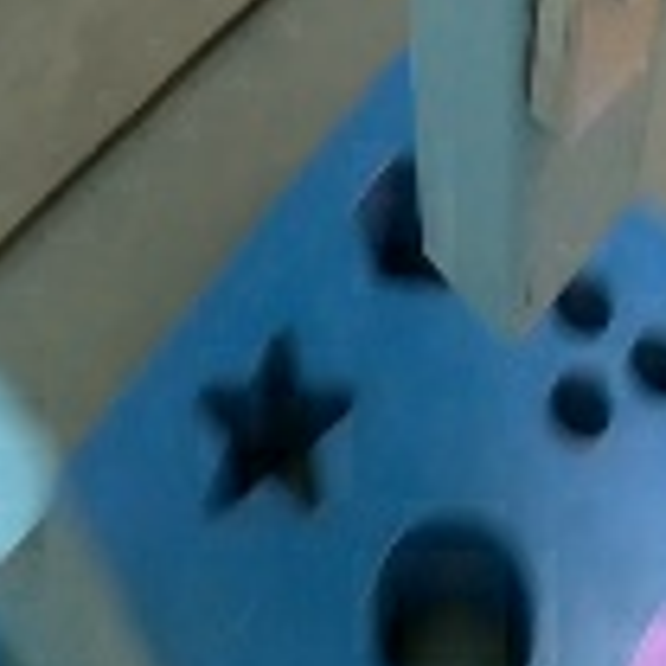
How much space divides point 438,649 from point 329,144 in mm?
125

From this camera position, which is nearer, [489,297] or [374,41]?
[489,297]

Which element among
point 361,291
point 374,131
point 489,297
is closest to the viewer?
point 489,297

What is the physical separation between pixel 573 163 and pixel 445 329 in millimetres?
131

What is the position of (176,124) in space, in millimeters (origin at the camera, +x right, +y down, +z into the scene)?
(-63, -64, 411)

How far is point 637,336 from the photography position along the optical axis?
0.956 ft

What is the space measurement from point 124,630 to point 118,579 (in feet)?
0.194

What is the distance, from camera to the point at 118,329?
1.218 feet

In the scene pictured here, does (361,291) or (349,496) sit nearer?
(349,496)

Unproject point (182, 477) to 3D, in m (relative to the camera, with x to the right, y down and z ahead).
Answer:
(-0.041, 0.029, 0.287)

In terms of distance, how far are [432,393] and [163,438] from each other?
77 mm

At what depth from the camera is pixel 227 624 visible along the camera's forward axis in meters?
0.268

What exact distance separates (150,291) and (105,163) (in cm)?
5.3

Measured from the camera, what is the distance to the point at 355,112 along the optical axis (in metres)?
0.338

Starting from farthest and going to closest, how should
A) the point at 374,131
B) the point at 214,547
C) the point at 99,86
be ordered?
the point at 99,86 → the point at 374,131 → the point at 214,547

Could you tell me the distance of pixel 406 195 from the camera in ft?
1.112

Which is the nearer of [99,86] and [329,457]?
[329,457]

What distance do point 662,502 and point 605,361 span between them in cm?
3.6

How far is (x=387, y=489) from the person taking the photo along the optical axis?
0.915 ft

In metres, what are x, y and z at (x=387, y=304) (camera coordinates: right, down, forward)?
(0.017, -0.007, 0.304)

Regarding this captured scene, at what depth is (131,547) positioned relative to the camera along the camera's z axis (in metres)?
0.280

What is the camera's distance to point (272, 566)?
0.274 metres

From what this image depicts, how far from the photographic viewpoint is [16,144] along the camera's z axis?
1.266ft
